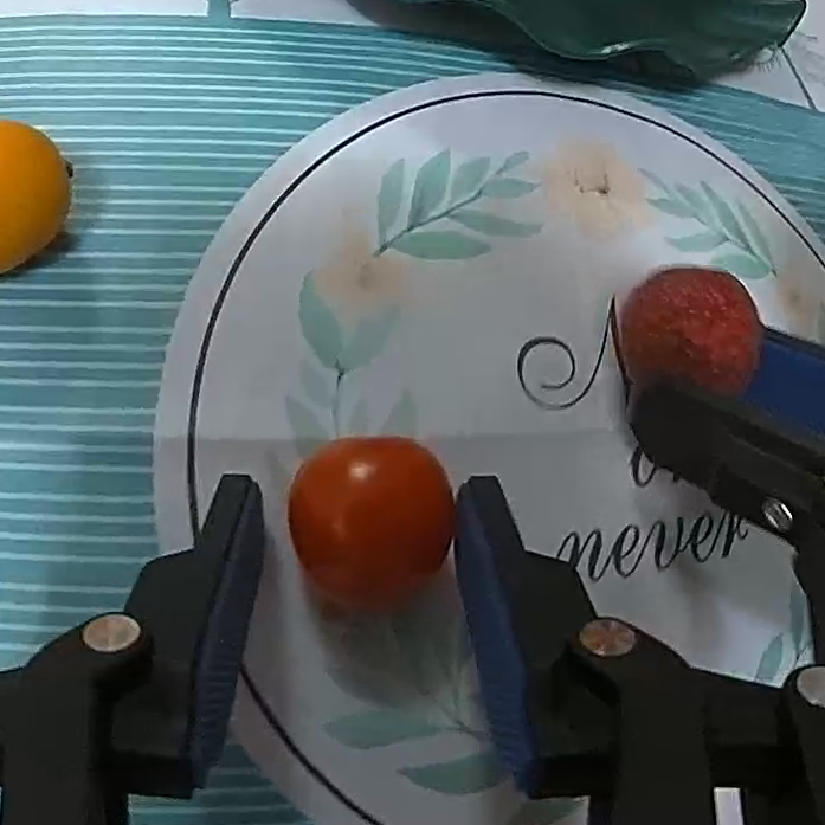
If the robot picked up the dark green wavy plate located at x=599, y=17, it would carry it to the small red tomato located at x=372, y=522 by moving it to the left in the frame.
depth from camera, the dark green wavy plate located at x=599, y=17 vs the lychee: farther
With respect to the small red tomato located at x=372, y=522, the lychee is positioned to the right in the frame.
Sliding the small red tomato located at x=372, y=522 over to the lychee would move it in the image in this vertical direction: up.
